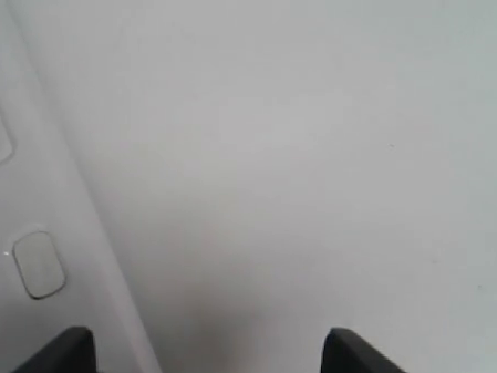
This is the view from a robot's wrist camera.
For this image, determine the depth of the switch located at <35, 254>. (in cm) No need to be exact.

About 15 cm.

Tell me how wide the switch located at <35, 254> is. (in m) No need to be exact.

About 0.01 m.

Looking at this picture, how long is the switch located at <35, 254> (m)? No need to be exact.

About 0.02 m.

